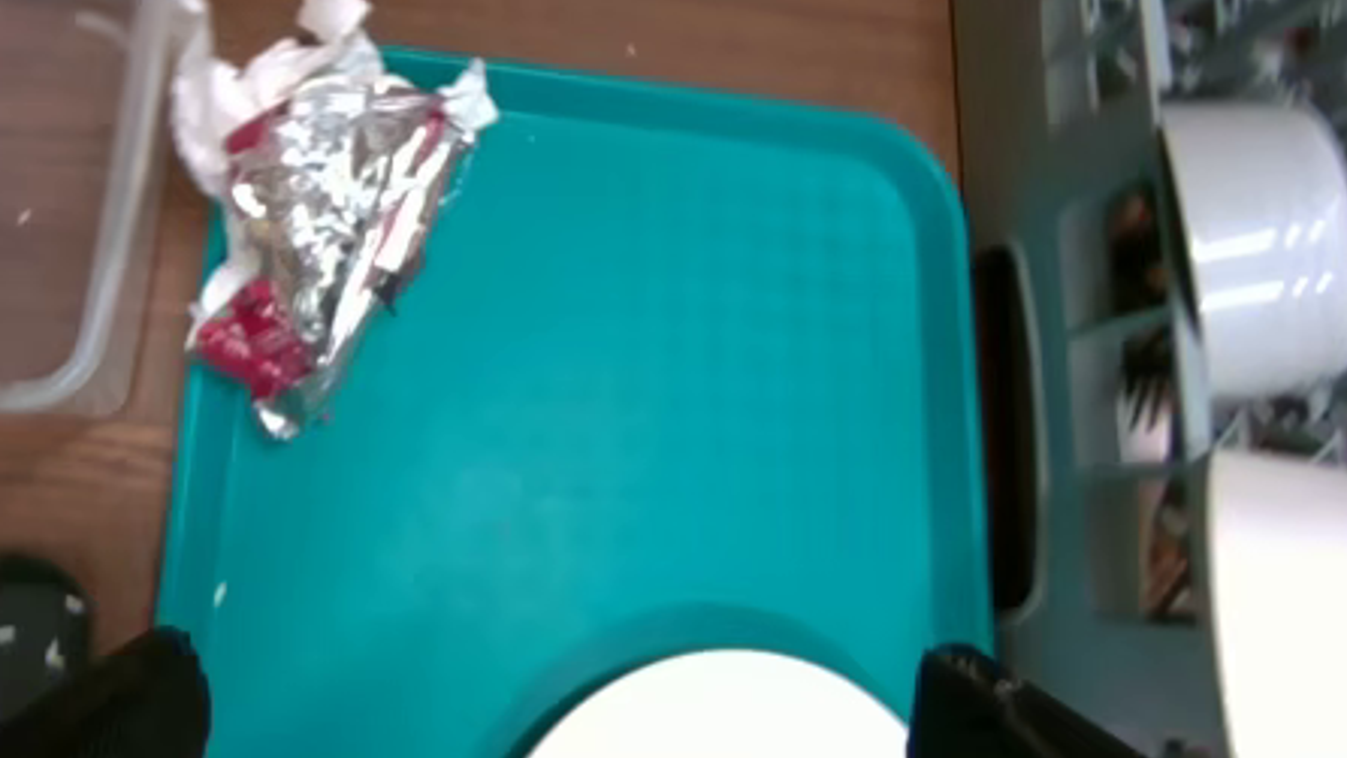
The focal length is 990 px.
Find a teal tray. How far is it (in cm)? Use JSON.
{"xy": [635, 466], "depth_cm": 37.4}
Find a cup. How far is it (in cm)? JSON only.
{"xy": [1260, 173], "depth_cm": 31.6}
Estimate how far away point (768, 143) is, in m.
0.419
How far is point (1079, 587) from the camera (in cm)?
35.2
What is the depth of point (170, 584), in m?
0.319
